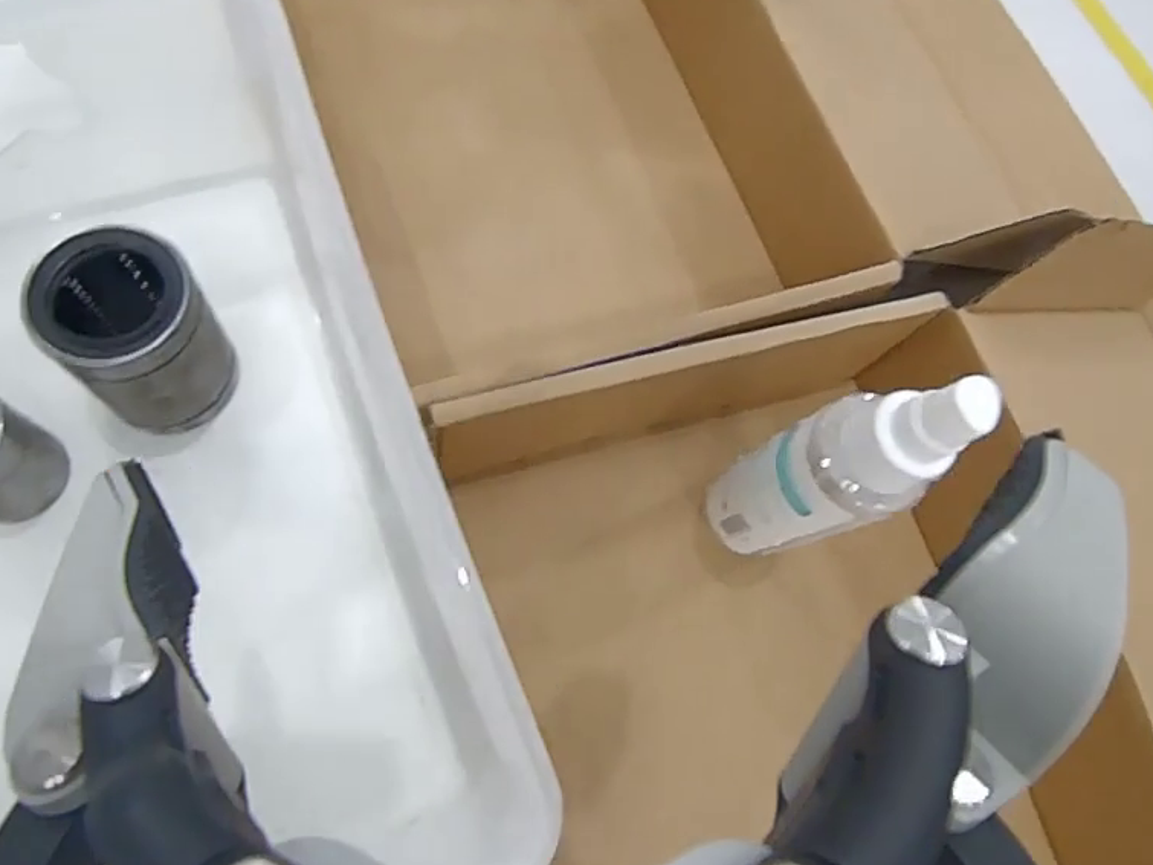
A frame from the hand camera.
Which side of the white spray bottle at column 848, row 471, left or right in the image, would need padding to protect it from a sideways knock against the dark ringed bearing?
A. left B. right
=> A. left
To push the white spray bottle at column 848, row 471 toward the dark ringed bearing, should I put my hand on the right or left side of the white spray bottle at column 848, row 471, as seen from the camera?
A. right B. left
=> A. right
